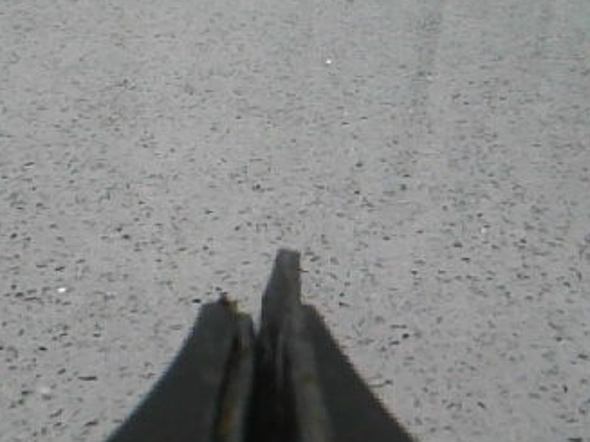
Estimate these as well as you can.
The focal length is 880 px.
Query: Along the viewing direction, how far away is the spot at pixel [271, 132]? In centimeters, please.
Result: ~32.9 cm
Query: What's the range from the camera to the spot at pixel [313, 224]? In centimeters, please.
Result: ~27.7 cm
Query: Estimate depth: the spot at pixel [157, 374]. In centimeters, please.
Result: ~21.5 cm
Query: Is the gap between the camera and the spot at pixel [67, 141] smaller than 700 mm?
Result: yes
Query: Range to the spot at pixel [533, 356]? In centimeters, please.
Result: ~23.1 cm
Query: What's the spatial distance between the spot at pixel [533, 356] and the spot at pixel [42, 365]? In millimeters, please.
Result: ~122 mm
